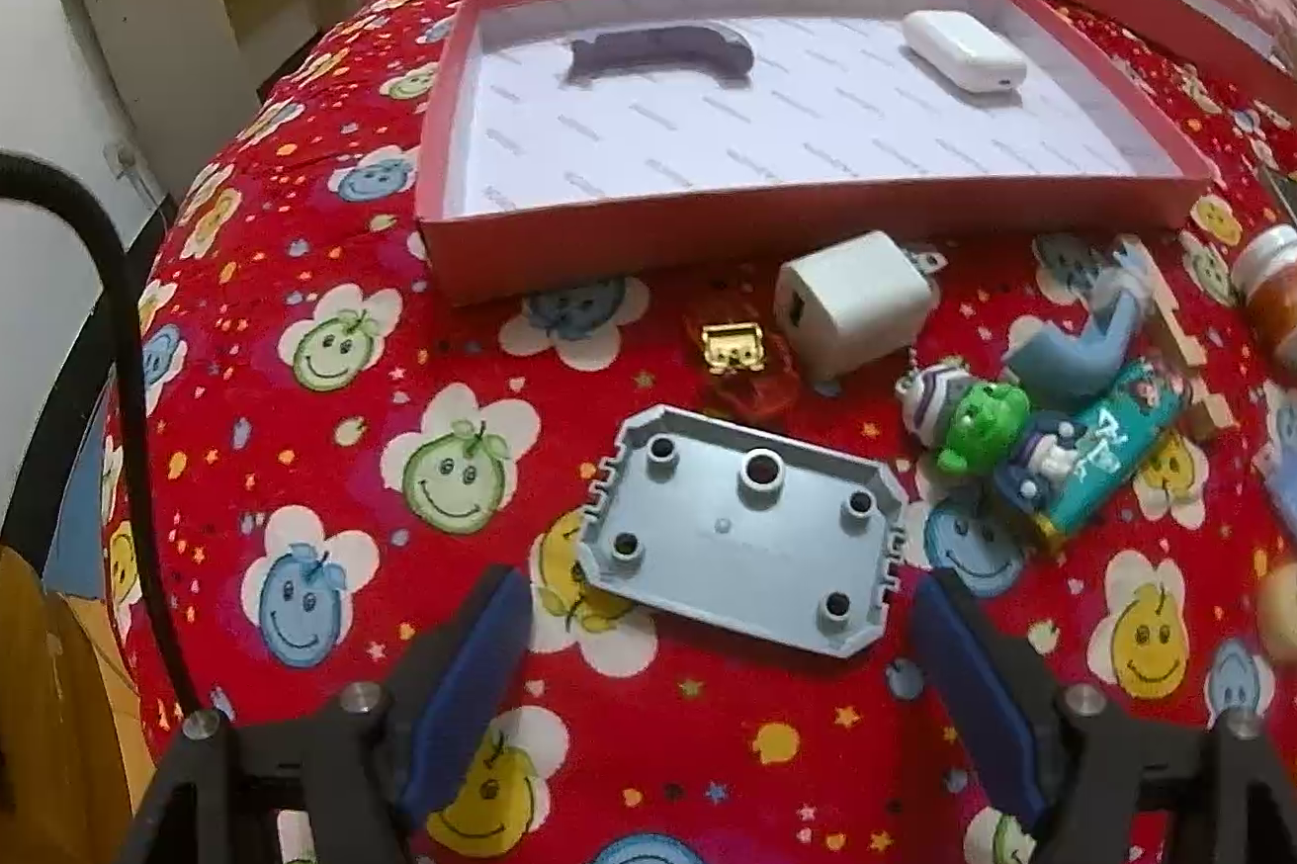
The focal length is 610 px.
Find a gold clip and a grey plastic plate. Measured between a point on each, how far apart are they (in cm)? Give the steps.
Gold clip: at (734, 345), depth ≈ 13.7 cm
Grey plastic plate: at (743, 528), depth ≈ 12.7 cm
Difference across the image ≈ 4.0 cm
Depth difference = 13.7 - 12.7 = 1.0 cm
Straight-line distance = sqrt(difference across the image^2 + depth difference^2) = sqrt(4.0^2 + 1.0^2) = 4.1 cm
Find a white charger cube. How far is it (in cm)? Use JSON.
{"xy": [854, 311], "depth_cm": 13.1}
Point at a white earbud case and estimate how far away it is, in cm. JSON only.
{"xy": [962, 48], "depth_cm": 20.5}
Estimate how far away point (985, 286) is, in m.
0.166
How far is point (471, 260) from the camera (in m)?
0.139
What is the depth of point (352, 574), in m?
0.118
